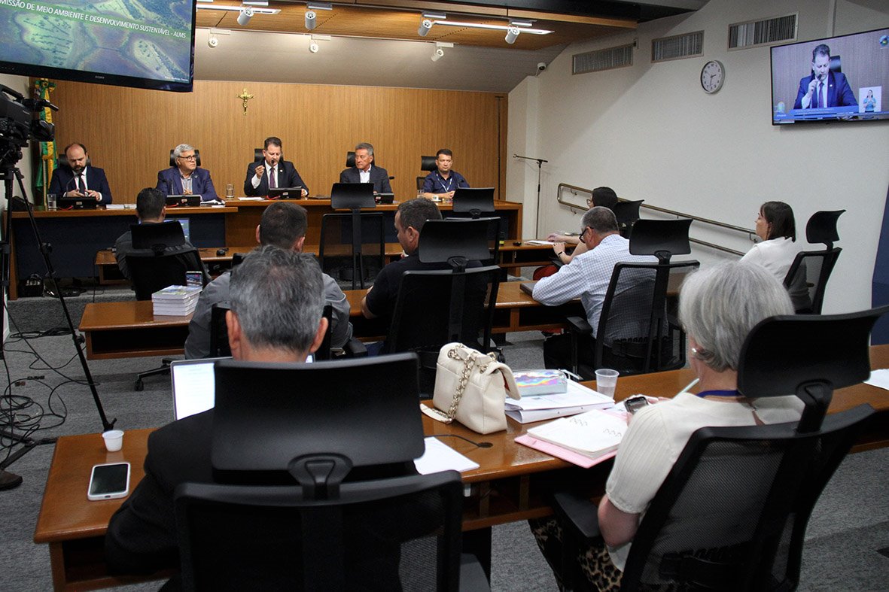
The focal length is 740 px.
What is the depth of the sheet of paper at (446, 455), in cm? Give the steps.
Edge pixels: (425, 437), (476, 469)
Physical size parallel to the image plane ~ 14.8 cm
Apparent size = sqrt((476 - 425)**2 + (469 - 437)**2) = 60 px
Depth = focal length * physical size / apparent size = 740 * 14.8 / 60 = 182.5 cm
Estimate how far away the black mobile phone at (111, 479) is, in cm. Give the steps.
Edge pixels: (88, 482), (129, 482)
Physical size parallel to the image plane ~ 9.6 cm
Apparent size = 129 - 88 = 41 px
Depth = focal length * physical size / apparent size = 740 * 9.6 / 41 = 173.3 cm
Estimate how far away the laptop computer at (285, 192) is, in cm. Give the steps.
Edge pixels: (268, 193), (302, 193)
Physical size parallel to the image plane ~ 36.7 cm
Apparent size = 302 - 268 = 34 px
Depth = focal length * physical size / apparent size = 740 * 36.7 / 34 = 798.8 cm
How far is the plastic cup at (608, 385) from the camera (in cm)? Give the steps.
Edge pixels: (608, 368), (608, 397)
Physical size parallel to the image plane ~ 8.9 cm
Apparent size = 397 - 368 = 29 px
Depth = focal length * physical size / apparent size = 740 * 8.9 / 29 = 227.1 cm
